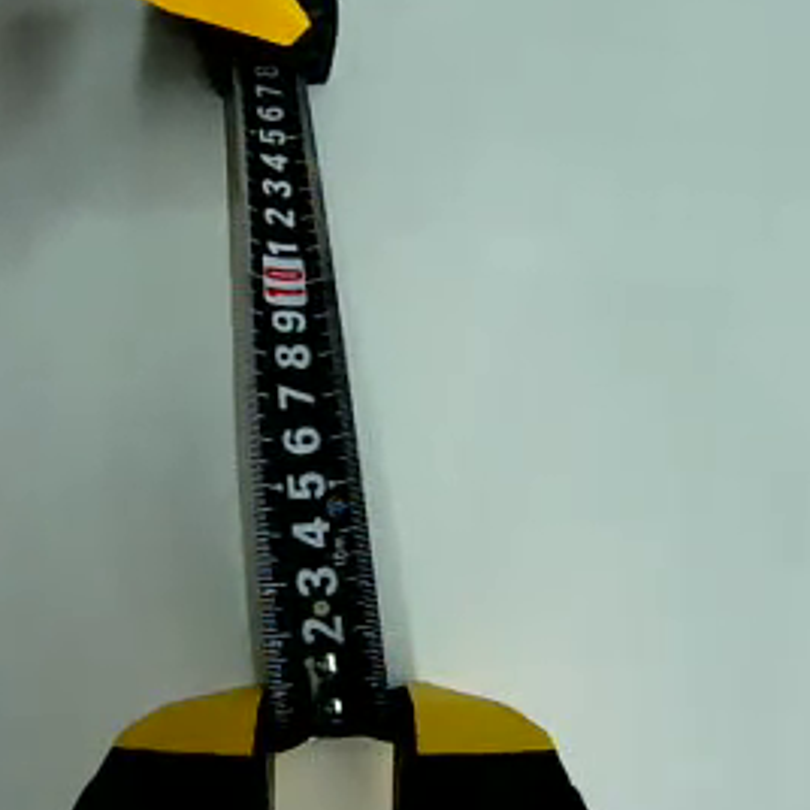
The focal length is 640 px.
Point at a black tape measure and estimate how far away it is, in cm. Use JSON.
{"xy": [318, 627], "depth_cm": 11.1}
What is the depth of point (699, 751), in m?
0.11
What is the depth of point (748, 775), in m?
0.11
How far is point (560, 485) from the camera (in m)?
0.14
